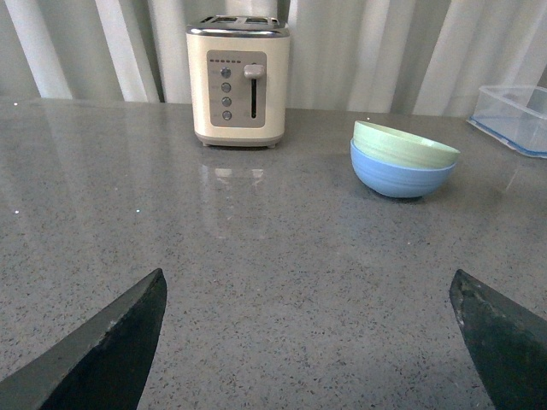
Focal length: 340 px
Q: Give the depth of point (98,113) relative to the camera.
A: The distance from the camera to point (98,113) is 0.732 metres.
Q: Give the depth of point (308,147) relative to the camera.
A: The distance from the camera to point (308,147) is 0.597 metres.
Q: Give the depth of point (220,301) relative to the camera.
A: The distance from the camera to point (220,301) is 0.292 metres.
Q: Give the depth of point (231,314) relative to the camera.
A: The distance from the camera to point (231,314) is 0.281 metres.
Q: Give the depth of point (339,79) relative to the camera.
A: The distance from the camera to point (339,79) is 0.766 metres.
